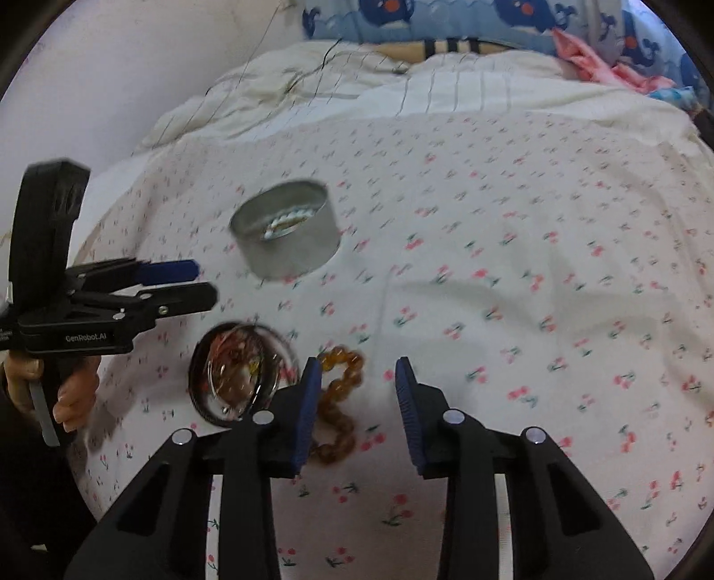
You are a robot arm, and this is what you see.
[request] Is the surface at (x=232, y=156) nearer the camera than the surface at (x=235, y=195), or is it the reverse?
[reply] The surface at (x=235, y=195)
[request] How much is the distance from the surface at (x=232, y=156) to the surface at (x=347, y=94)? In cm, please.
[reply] 32.3cm
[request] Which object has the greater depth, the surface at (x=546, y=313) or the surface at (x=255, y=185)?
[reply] The surface at (x=255, y=185)
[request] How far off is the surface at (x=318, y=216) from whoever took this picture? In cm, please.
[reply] 21.4cm
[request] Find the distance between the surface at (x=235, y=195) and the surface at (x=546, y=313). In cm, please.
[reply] 39.3cm
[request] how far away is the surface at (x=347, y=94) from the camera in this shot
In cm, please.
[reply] 55.0cm
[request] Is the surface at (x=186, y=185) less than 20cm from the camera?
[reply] No
